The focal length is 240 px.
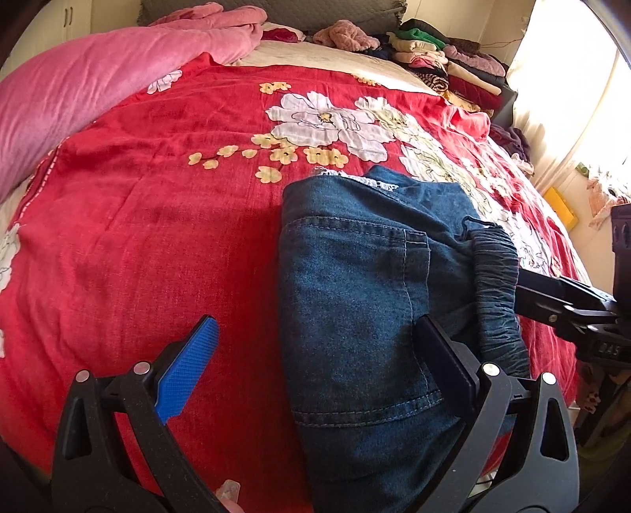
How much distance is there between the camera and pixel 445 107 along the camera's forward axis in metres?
0.410

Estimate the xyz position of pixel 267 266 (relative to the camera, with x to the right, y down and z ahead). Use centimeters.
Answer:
(-2.9, 0.9, 14.7)

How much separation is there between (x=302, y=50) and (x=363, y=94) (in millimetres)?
860

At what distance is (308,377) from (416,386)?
46 mm

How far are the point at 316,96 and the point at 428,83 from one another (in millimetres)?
1437

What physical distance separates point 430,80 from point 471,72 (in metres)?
0.422

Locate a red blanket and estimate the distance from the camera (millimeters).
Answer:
(158,205), 160 millimeters

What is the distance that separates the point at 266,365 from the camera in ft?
0.376

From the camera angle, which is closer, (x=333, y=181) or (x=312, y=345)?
(x=312, y=345)

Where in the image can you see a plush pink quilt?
(99, 79)

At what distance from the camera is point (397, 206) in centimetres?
14.1

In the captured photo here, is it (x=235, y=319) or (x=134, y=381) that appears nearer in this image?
(x=134, y=381)

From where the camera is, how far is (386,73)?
0.835 metres

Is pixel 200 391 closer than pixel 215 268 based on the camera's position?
Yes

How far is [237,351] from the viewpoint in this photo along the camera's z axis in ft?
0.378

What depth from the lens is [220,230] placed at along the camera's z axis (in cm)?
15.6

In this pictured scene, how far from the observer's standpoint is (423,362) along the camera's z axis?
92 millimetres

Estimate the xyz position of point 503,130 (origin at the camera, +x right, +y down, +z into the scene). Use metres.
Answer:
(1.283, -0.827, 1.117)

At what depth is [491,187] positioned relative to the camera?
312mm
